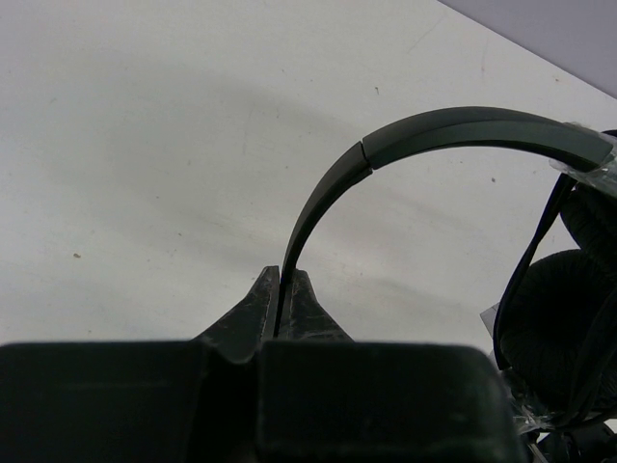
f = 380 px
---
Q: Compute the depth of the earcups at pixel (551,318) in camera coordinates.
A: Roughly 16.9 cm.
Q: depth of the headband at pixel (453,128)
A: The headband at pixel (453,128) sits about 10.2 cm away.
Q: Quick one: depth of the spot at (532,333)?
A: The camera is 17.2 cm from the spot at (532,333).
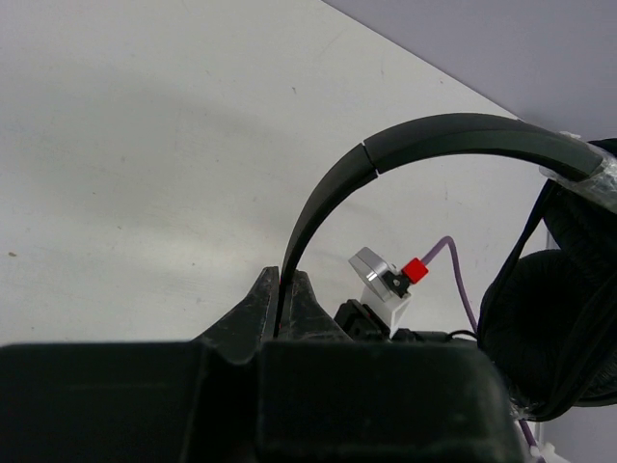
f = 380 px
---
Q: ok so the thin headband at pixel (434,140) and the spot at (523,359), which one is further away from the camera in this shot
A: Farther: the spot at (523,359)
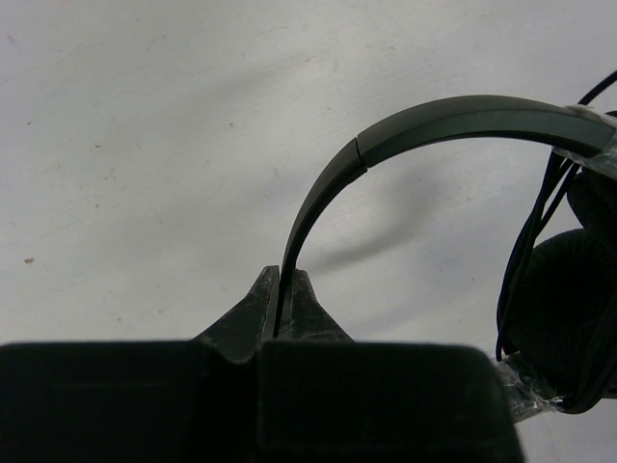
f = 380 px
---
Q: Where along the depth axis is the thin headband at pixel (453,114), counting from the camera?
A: Roughly 10.0 cm.
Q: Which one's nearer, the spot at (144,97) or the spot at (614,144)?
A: The spot at (614,144) is the nearer one.
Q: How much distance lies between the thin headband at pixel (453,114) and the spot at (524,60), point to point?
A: Straight line: 21.6 cm.
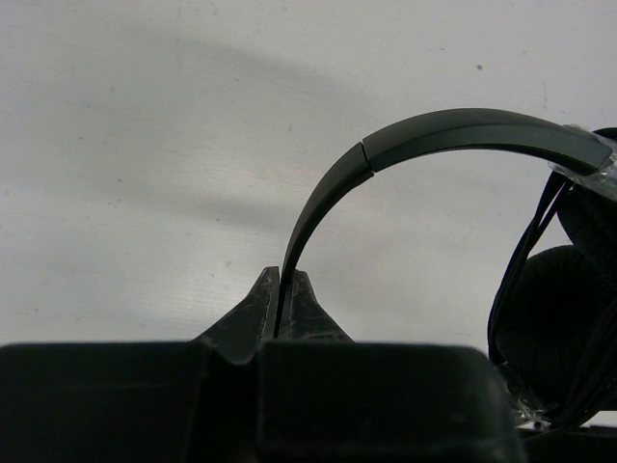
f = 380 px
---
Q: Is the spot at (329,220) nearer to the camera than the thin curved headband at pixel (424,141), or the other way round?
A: The thin curved headband at pixel (424,141) sits closer.
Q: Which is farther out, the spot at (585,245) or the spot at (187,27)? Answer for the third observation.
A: The spot at (187,27), it's more distant.
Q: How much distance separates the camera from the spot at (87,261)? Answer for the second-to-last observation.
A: It's roughly 28.8 cm from the lens.
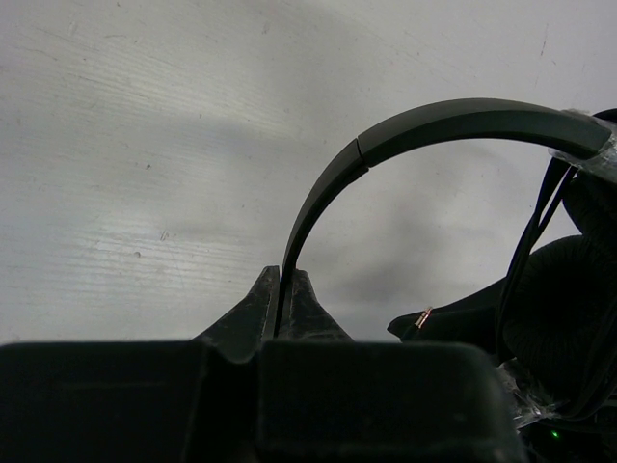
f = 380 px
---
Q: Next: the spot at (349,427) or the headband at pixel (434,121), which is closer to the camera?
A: Looks like the spot at (349,427).
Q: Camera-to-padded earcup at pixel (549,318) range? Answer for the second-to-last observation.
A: About 15.9 cm from the camera.
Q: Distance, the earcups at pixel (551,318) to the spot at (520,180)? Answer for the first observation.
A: My estimate is 43.4 cm.
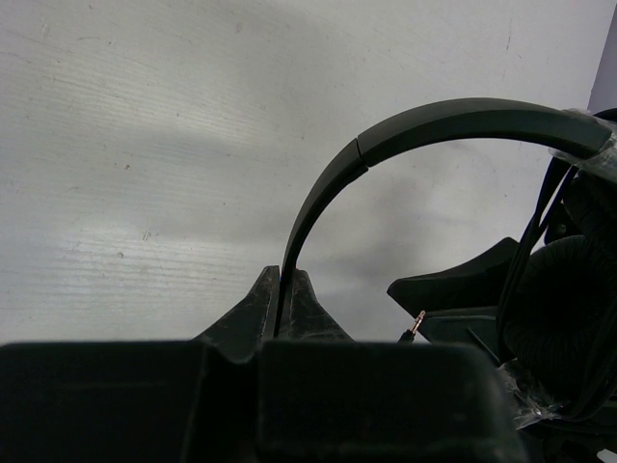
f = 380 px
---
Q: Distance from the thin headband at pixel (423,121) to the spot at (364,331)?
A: Approximately 32.7 cm.
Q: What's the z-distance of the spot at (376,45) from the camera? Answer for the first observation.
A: Around 50.4 cm.
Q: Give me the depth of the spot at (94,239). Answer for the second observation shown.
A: Looks like 42.8 cm.
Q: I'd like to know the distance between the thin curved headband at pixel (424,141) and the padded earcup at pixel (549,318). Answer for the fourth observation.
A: I'd say 11.3 cm.
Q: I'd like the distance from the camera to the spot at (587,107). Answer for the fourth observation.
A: The camera is 51.1 cm from the spot at (587,107).
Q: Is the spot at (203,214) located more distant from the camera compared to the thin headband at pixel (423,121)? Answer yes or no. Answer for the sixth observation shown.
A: Yes
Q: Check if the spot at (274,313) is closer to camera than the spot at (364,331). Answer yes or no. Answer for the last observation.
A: Yes
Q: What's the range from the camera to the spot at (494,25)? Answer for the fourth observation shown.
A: Around 45.5 cm.
